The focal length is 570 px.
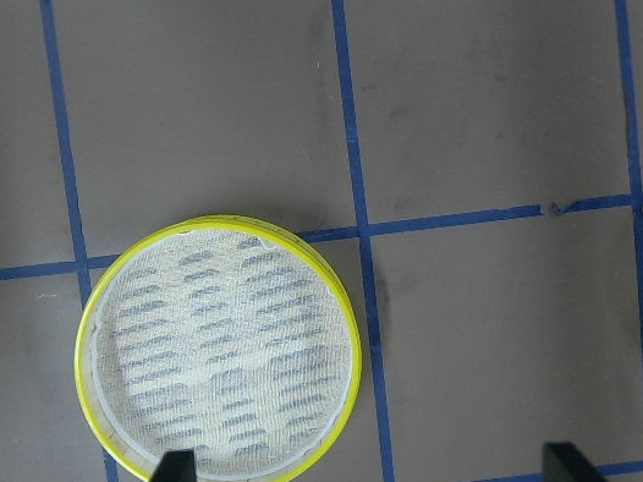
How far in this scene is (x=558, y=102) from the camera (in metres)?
0.479

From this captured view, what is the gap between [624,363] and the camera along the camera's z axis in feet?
1.625

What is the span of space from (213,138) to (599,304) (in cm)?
36.5

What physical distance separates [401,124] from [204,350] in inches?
9.91

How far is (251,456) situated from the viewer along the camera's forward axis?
471mm

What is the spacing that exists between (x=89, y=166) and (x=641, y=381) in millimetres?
517

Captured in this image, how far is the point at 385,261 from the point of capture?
19.26 inches

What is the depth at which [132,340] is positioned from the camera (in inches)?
18.24

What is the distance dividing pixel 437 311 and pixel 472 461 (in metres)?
0.141

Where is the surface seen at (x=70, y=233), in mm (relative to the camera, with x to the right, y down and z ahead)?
(-216, -7, 489)

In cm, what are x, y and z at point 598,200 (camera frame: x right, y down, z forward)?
(23.9, -3.5, 48.5)

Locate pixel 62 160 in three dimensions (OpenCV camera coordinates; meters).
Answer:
(-0.220, -0.068, 0.484)

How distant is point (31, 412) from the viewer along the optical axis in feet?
1.642

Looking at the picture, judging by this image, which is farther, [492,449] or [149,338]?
[492,449]

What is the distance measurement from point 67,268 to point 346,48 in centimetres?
30.4

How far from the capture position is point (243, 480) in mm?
467

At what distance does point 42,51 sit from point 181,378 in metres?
0.298

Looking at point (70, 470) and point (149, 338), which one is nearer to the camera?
point (149, 338)

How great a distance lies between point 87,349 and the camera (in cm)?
44.4

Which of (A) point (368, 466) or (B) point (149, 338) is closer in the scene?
(B) point (149, 338)

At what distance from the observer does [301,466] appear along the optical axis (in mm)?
455
